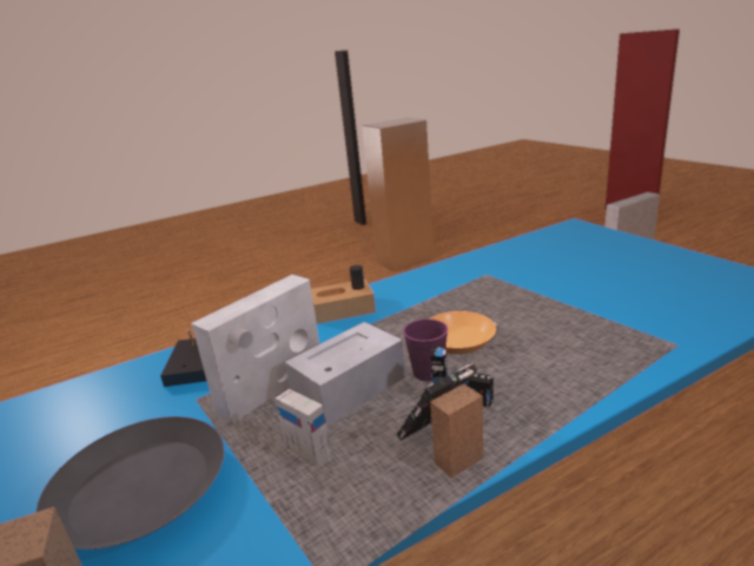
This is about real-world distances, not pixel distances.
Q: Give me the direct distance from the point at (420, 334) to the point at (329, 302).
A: Approx. 25.4 centimetres
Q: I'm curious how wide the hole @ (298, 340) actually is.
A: Approx. 4.1 centimetres
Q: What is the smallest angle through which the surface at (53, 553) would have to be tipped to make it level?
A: Approx. 90 degrees
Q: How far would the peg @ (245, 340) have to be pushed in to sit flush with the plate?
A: Approx. 2.7 centimetres
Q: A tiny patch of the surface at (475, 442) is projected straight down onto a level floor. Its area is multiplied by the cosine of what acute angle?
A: Approx. 90 degrees
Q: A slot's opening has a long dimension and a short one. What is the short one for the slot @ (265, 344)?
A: Approx. 3.0 centimetres
